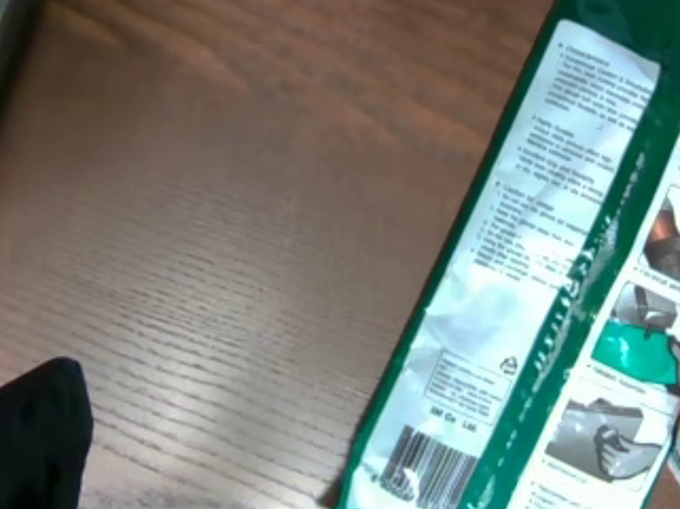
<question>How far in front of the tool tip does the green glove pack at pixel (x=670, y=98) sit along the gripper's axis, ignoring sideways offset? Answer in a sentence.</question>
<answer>For the fingertips to be even with the green glove pack at pixel (x=670, y=98), the arm must advance 221 mm.</answer>
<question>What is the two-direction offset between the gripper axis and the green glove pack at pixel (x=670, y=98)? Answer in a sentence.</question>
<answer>In the gripper's frame, pointing the fingers straight at the green glove pack at pixel (x=670, y=98) calls for a shift of 129 mm right and 42 mm down.</answer>
